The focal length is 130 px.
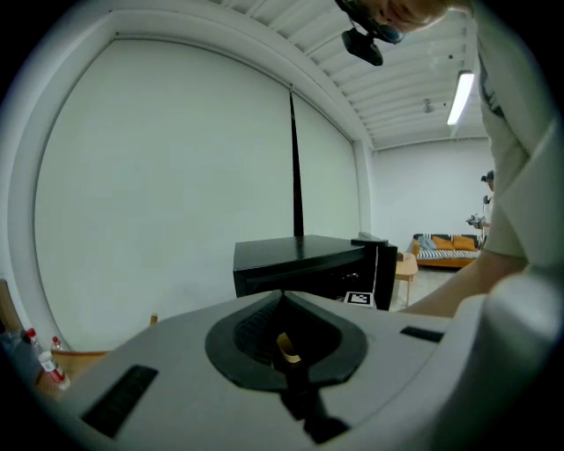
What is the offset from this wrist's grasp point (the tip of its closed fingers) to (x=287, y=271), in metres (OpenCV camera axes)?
(0.002, 0.038, 0.142)

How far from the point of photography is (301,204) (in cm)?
119.5

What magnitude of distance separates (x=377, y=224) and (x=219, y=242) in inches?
140.96

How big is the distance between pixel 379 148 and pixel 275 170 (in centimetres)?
334.2

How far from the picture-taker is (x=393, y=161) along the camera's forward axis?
2.606 meters

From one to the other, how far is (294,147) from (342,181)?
3.474ft

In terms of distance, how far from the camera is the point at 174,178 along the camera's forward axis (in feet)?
1.834

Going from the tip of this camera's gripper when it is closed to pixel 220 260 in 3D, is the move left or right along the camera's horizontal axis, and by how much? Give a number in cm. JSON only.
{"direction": "left", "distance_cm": 38.6}

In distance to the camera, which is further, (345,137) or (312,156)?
(345,137)

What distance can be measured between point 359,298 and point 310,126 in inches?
67.89

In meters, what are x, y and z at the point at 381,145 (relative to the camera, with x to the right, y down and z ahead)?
(2.478, -2.015, 2.607)

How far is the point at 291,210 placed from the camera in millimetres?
1159

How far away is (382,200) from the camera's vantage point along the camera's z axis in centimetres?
295.3

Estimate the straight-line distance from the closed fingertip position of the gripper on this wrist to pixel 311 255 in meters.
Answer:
0.183

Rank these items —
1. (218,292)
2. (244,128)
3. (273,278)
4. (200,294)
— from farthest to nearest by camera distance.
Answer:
1. (244,128)
2. (218,292)
3. (200,294)
4. (273,278)

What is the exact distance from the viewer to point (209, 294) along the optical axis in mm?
698

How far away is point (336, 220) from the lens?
5.571ft

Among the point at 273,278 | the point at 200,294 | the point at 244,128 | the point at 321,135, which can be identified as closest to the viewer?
the point at 273,278

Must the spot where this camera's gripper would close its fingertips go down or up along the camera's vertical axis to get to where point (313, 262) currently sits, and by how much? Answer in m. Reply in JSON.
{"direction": "down", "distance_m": 0.026}

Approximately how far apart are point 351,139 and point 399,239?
8.678 ft

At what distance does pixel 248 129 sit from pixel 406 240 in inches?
154.07

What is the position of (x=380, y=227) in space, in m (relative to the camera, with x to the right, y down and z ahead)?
(2.558, 0.060, 3.044)

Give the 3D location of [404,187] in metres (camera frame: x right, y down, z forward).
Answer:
(2.972, -0.942, 2.530)

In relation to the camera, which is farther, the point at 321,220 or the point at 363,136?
the point at 363,136

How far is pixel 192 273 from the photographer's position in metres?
0.637

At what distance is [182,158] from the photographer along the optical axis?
0.579 metres

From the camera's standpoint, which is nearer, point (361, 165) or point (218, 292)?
point (218, 292)
